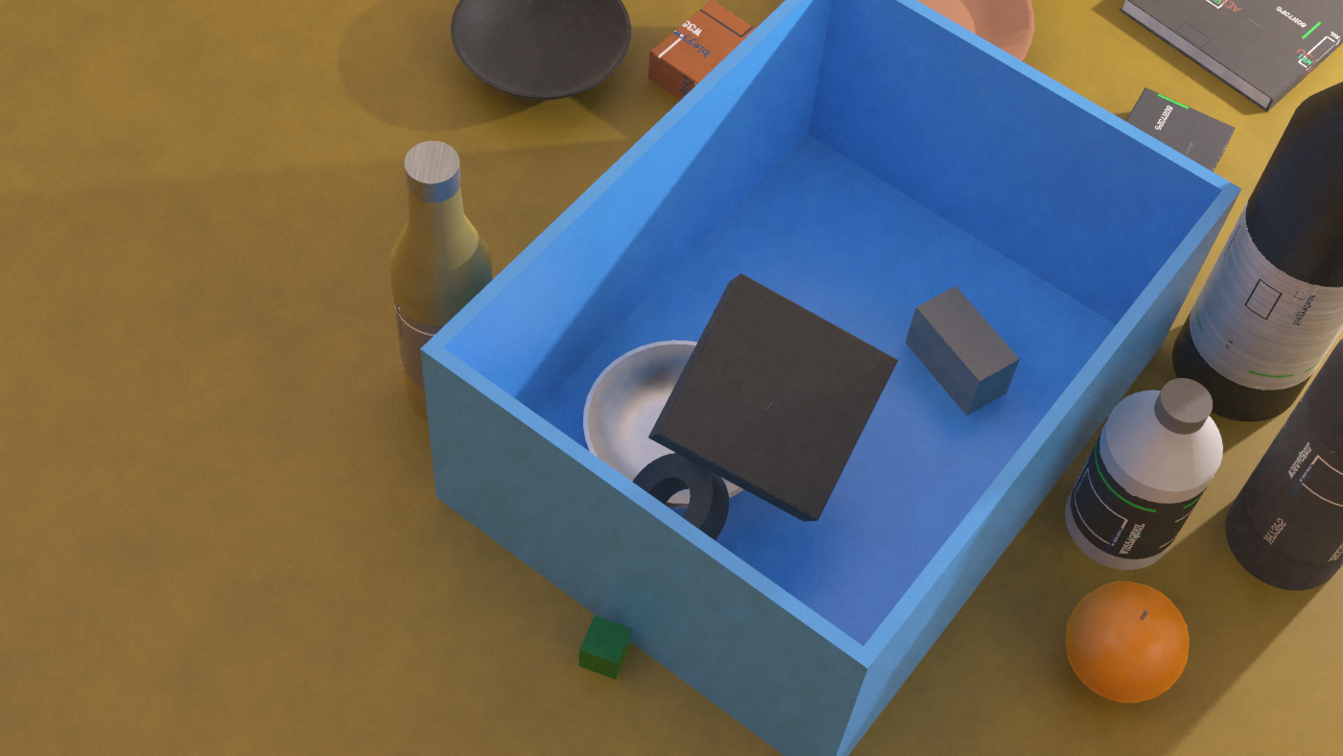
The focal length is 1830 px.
### Depth estimate for the bottle near (1144, 475), please.
[A] 232 millimeters [B] 108 millimeters [C] 497 millimeters [D] 1065 millimeters
[D]

### From this vantage point, how far off is the box near (773, 398)?
[A] 2423 millimeters [B] 698 millimeters [C] 1600 millimeters [D] 1057 millimeters
[D]

### Where along the depth axis is the block near (961, 350), counting from the camera?
[A] 799 millimeters [B] 1178 millimeters [C] 542 millimeters
[B]

### Range to the surface at (1333, 314)?
[A] 2258 millimeters [B] 4588 millimeters [C] 1112 millimeters [D] 9320 millimeters
[C]

### Give the depth of the bowl near (541, 44) relative to the camera.
[A] 1353 millimeters [B] 416 millimeters [C] 750 millimeters [D] 231 millimeters
[A]

### i need the depth for the surface at (613, 376)
[A] 1178 millimeters [B] 833 millimeters
[A]

### How far off is the surface at (1102, 310) from whoever took this picture?
[A] 1247 millimeters [B] 11949 millimeters [C] 2648 millimeters [D] 5625 millimeters
[A]

### Checking: how far is the surface at (892, 556) from my camera right now?
[A] 462 millimeters [B] 1143 millimeters [C] 1799 millimeters [D] 727 millimeters
[B]

